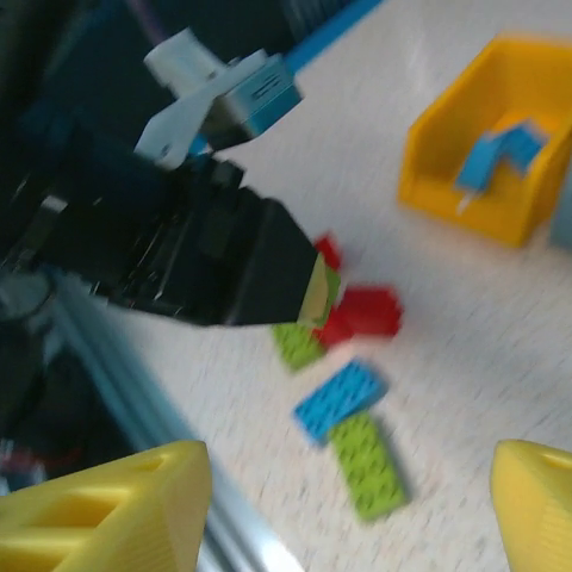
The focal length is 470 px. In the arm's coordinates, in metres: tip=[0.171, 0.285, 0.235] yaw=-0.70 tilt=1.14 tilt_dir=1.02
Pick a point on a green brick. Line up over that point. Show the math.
Green brick: at (373, 482)
Where the gripper would land: below the image
Gap right in the image ≈ -0.051 m
Gap up in the image ≈ 0.055 m
Image right, in the arm's axes = (cos(yaw), sin(yaw)) = (cos(-0.70), sin(-0.70)) = (0.765, -0.644)
Image up, in the arm's axes = (-sin(yaw), cos(yaw)) = (0.644, 0.765)
Move = gap right × image right + gap up × image up = -0.051 × (0.765, -0.644) + 0.055 × (0.644, 0.765) = (-0.004, 0.075) m
New position = tip + move = (0.171, 0.285) + (-0.004, 0.075) = (0.167, 0.360) m
Length of the move = √((-0.004)² + 0.075²) = 0.075 m
Lined up before moving (within 0.02 m)? 0.075 ≥ 0.02, so no
